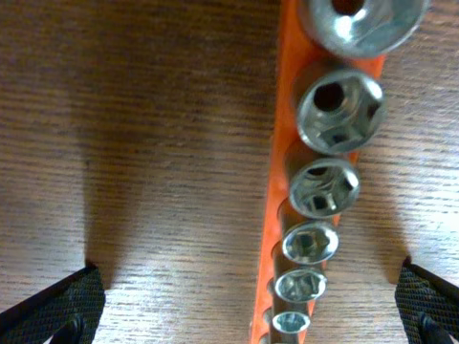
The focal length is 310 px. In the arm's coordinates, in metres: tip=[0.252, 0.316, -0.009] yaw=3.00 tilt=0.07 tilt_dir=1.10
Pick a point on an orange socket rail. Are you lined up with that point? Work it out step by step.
Orange socket rail: at (301, 52)
Going straight down, the gripper lands at: (249, 282)
Offset right in the image ≈ 0.008 m
Offset up in the image ≈ 0.069 m
Image right, in the arm's axes = (cos(yaw), sin(yaw)) = (cos(3.00), sin(3.00)) = (-0.990, 0.141)
Image up, in the arm's axes = (-sin(yaw), cos(yaw)) = (-0.141, -0.990)
Move = offset right × image right + offset up × image up = 0.008 × (-0.990, 0.141) + 0.069 × (-0.141, -0.990) = (-0.018, -0.067) m
Goal = tip + move = (0.252, 0.316) + (-0.018, -0.067) = (0.234, 0.249) m
Distance to move = √((-0.018)² + (-0.067)²) = 0.069 m
Lined up (within 0.02 m)? 0.069 ≥ 0.02, so no
